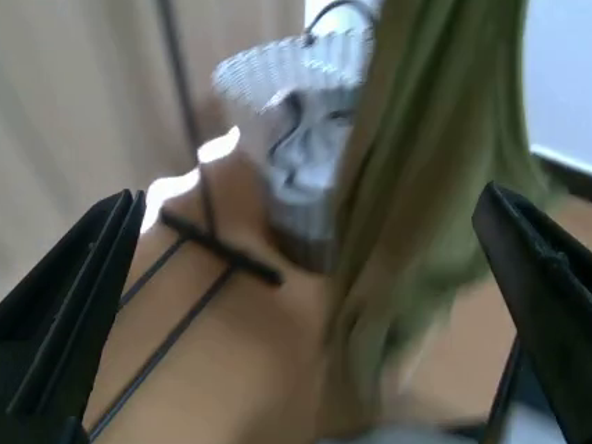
- Who's farther from the camera here, the spot at [244, 221] or the spot at [28, 232]? Use a full sentence.
- In this photo, of the spot at [244, 221] and the spot at [28, 232], the more distant one is the spot at [244, 221].
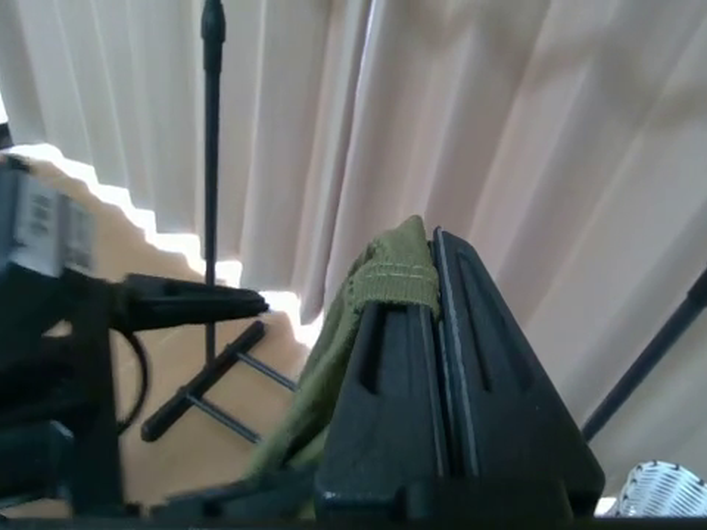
- Who's farther from the camera here, the spot at [155, 100] or the spot at [366, 25]? Use a full sentence.
- In this photo, of the spot at [155, 100] and the spot at [366, 25], the more distant one is the spot at [155, 100].
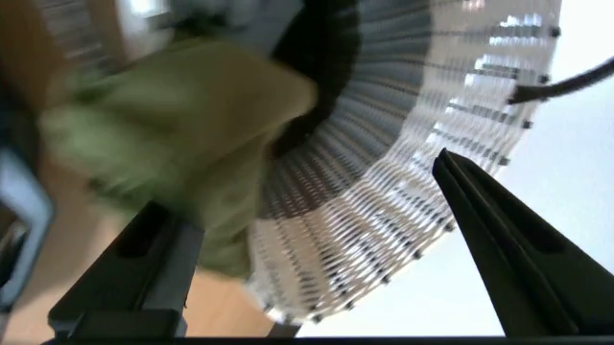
- Who's farther from the camera here, the spot at [375, 149] or the spot at [345, 99]? Use a full sentence.
- In this photo, of the spot at [375, 149] and the spot at [345, 99], the more distant one is the spot at [345, 99].
